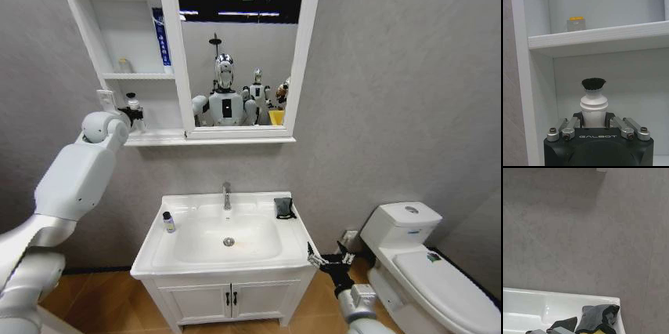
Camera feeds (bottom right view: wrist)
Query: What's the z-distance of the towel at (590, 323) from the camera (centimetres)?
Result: about 50.7 cm
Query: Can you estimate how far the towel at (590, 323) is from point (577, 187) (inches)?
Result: about 14.4 in
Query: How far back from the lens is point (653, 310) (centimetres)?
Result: about 66.1 cm
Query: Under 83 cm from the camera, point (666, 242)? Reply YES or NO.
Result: YES
